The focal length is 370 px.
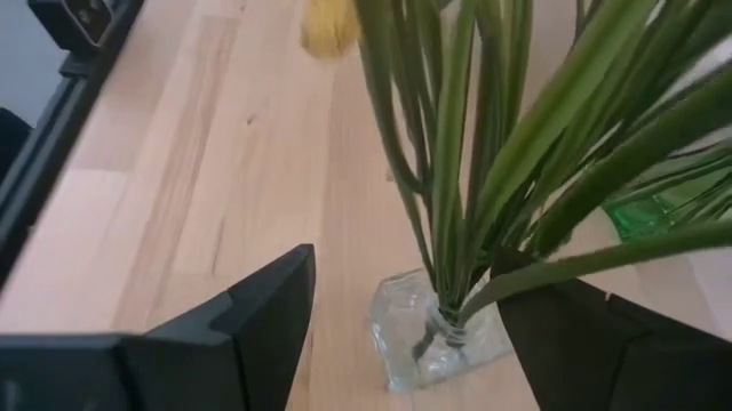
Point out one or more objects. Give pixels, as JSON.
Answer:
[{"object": "small clear glass vase", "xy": [440, 344]}]

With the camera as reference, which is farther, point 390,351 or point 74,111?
point 74,111

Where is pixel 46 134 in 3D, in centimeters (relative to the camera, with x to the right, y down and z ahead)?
(-23.5, -5.2, 27.1)

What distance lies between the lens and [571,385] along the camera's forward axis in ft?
0.230

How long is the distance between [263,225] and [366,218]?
2.86 inches

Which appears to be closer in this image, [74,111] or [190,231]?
[190,231]

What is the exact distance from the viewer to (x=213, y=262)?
240mm

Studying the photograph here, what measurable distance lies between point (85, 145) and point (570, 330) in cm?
32.9

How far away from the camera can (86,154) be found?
0.892 feet

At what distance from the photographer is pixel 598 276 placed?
267 mm

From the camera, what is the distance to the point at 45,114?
0.279m

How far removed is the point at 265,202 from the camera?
26.8 centimetres

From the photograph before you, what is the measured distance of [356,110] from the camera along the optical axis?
0.320 meters

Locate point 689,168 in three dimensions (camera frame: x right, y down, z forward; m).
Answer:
(0.218, -0.025, 0.248)

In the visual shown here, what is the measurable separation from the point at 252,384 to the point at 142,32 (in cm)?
37.5

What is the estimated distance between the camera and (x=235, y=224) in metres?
0.257

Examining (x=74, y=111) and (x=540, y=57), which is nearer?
(x=74, y=111)

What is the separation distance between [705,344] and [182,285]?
0.243 metres
